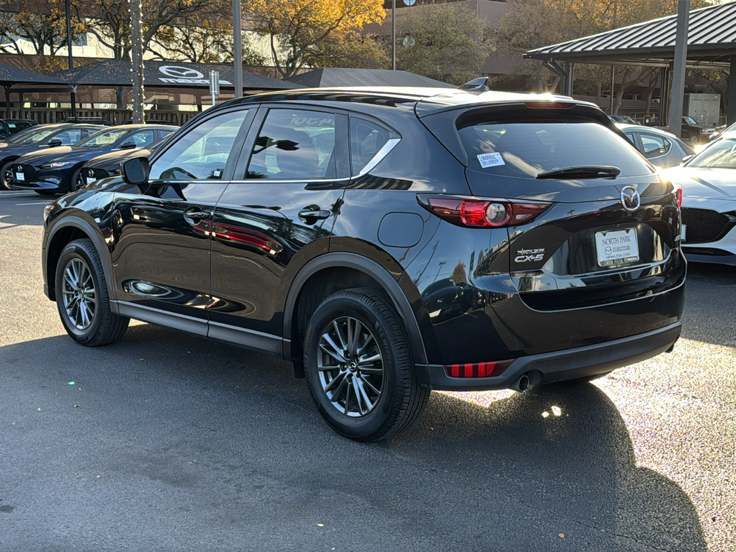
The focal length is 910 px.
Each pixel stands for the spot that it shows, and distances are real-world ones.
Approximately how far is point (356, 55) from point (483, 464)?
42.3m

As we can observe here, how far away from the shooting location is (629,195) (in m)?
4.55

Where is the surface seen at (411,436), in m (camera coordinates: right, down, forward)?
(0.23, 0.85, 4.82)

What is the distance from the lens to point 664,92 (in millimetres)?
36780

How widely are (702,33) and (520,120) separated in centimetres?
2248

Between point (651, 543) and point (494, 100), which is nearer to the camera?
point (651, 543)

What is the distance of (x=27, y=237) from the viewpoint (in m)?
12.5

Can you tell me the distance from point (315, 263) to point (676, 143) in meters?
11.2

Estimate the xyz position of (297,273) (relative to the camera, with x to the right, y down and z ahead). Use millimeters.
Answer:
(-376, -15, 4860)

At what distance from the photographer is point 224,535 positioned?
3.66 m

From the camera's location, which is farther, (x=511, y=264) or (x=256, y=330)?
(x=256, y=330)

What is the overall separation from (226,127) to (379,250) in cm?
174

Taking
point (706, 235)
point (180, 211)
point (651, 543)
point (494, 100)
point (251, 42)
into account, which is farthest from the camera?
point (251, 42)

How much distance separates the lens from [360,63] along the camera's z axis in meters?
45.8

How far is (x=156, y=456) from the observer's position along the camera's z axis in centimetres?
450

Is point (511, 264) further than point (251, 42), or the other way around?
point (251, 42)

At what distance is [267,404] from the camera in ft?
17.4

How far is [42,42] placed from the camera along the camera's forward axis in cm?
3950

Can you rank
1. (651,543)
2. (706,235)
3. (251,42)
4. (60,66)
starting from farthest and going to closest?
1. (251,42)
2. (60,66)
3. (706,235)
4. (651,543)

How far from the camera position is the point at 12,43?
40.4 m

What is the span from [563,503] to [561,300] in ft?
3.07

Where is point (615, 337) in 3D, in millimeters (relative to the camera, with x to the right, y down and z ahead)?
(1228, 303, 4522)

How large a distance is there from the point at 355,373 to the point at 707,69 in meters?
39.1
